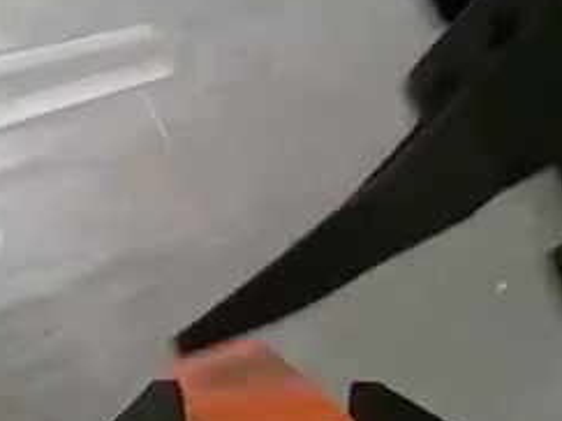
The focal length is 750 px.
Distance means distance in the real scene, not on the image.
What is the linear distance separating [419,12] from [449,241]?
0.137 meters

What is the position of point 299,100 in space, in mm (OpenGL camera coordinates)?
(7, 47, -331)

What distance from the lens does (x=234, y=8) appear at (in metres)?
0.314

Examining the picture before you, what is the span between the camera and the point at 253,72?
12.27 inches

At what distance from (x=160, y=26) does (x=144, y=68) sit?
0.022 metres

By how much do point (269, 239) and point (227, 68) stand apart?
0.069 meters

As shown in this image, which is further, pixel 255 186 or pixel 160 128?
pixel 255 186

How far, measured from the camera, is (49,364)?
0.649 feet

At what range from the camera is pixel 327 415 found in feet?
0.310

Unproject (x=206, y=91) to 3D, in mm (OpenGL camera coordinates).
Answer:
(-29, 44, -285)

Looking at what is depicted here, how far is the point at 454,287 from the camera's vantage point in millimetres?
391

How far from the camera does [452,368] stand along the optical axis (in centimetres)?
36.7

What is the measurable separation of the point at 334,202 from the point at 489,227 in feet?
0.481

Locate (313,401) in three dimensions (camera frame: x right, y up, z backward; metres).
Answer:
(0.004, -0.026, -0.101)

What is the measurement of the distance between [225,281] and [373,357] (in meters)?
0.089

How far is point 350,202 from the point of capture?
0.123m

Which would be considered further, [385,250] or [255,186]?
[255,186]

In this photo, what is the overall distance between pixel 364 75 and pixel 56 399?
0.788 ft

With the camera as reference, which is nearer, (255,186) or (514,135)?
(514,135)

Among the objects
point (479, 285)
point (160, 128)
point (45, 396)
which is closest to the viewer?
point (45, 396)

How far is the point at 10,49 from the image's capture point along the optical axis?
219 mm

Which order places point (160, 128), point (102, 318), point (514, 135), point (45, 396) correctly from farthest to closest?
point (160, 128), point (102, 318), point (45, 396), point (514, 135)

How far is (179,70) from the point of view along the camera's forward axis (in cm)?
27.6
